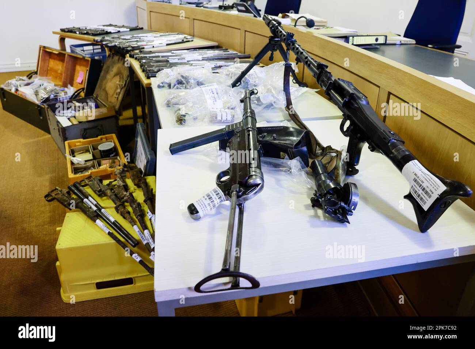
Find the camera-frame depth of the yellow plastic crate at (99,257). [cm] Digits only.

159.8

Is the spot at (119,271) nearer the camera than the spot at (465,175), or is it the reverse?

spot at (465,175)

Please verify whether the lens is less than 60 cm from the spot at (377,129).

No

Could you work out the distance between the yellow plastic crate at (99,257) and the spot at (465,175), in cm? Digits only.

113.5

